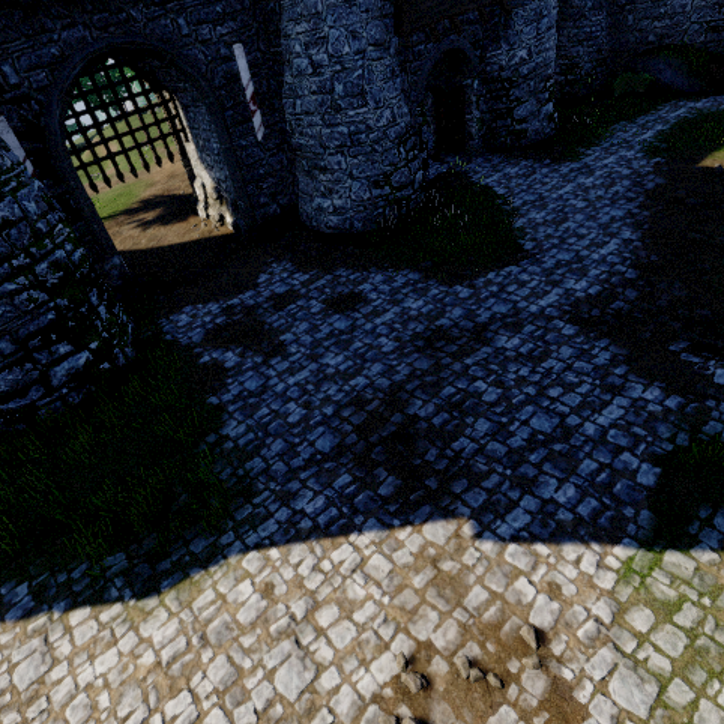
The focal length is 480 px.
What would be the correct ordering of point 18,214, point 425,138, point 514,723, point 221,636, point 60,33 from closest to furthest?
1. point 514,723
2. point 221,636
3. point 18,214
4. point 60,33
5. point 425,138

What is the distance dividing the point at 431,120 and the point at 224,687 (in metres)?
20.5

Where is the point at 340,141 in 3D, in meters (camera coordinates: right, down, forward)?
(-0.70, -6.77, 14.37)

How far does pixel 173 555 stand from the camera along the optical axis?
804 cm

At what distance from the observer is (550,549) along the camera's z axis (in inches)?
277

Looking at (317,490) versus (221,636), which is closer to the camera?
(221,636)

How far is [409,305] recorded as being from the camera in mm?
12474

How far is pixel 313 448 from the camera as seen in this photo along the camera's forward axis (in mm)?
9299

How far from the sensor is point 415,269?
13731 millimetres

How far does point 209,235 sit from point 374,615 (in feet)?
52.2

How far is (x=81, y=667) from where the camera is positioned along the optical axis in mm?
6751

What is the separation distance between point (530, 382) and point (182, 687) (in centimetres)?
748

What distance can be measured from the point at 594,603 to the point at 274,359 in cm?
789

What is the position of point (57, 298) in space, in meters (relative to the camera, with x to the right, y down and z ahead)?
(-6.96, -1.48, 10.50)

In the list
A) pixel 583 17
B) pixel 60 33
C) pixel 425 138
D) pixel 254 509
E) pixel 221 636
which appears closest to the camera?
pixel 221 636

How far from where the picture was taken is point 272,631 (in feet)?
21.9

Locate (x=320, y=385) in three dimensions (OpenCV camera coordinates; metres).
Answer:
(-0.95, 0.49, 10.65)

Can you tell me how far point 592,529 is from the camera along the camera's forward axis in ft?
23.5

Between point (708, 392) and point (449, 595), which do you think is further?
point (708, 392)

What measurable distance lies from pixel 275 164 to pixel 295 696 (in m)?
16.1

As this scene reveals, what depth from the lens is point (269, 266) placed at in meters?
15.3

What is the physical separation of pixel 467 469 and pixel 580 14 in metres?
23.3

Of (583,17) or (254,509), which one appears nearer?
(254,509)
